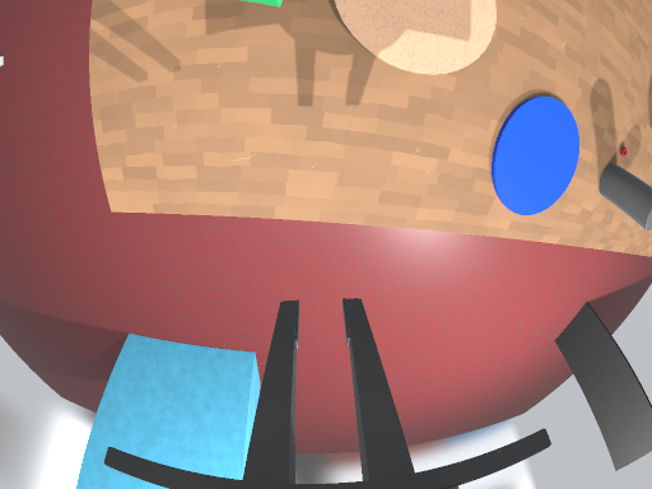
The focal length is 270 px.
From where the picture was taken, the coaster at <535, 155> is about 0.155m away.
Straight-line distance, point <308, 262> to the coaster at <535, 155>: 0.963m.
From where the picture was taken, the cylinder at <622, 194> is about 0.142m away.
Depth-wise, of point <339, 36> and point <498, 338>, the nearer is point <339, 36>.
